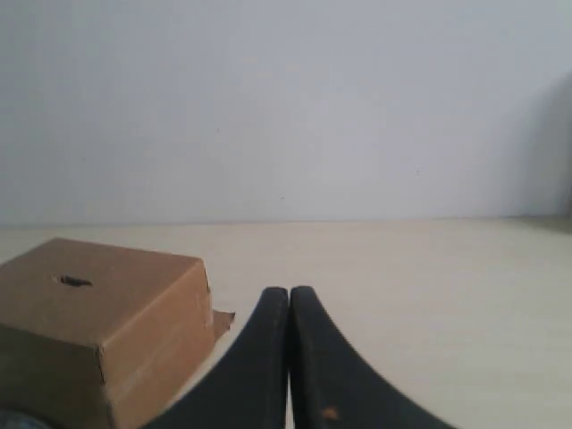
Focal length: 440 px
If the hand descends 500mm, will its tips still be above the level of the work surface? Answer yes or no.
No.
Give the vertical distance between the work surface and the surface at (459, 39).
266mm.
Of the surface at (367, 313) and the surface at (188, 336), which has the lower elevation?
The surface at (367, 313).
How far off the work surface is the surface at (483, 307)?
0mm.
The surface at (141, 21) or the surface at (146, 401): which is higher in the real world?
The surface at (141, 21).
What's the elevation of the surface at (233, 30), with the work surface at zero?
299mm.
